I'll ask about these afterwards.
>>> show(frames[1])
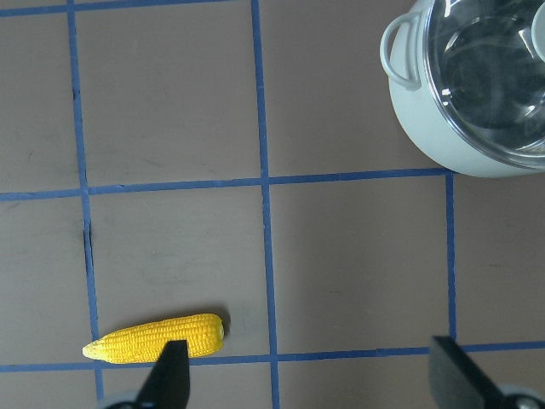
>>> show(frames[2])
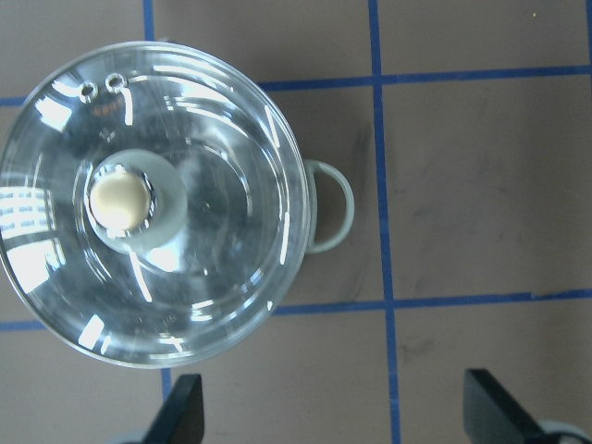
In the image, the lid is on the left.
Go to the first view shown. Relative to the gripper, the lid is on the right.
